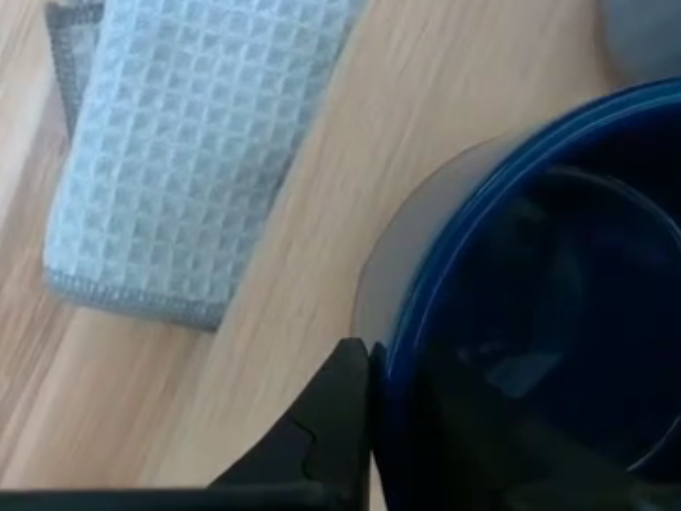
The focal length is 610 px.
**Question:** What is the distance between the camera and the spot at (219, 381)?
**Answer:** 16.9 cm.

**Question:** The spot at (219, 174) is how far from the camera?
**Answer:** 18.2 cm.

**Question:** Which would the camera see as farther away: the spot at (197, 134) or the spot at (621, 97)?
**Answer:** The spot at (197, 134).

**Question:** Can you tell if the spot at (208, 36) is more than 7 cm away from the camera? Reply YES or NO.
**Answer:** YES.

